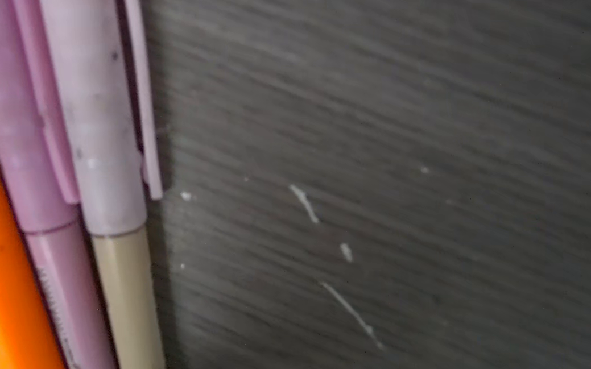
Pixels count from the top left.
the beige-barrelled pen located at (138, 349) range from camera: 7.9 centimeters
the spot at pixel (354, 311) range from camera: 9.0 centimeters
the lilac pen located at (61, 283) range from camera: 7.4 centimeters
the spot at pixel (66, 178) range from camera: 6.9 centimeters
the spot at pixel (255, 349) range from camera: 9.1 centimeters
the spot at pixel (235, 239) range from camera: 8.5 centimeters
